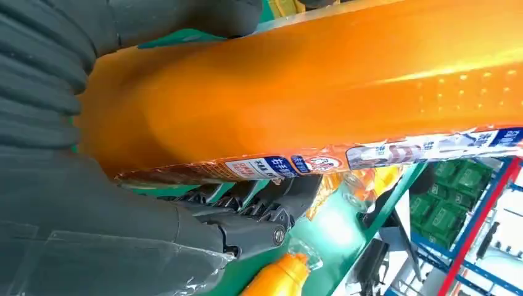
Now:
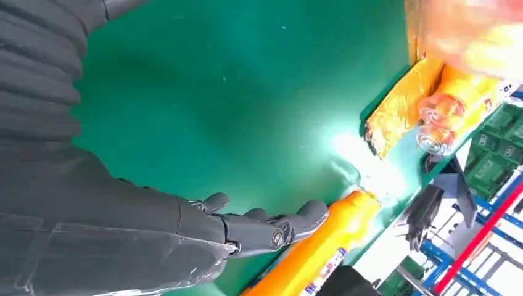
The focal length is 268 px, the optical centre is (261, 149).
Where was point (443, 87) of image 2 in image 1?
hidden
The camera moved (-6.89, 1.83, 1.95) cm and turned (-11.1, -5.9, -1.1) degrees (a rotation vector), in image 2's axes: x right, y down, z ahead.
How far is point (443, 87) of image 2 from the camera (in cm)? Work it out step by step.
In image 1: hidden, so can't triangulate
Estimated depth ≈ 40.7 cm
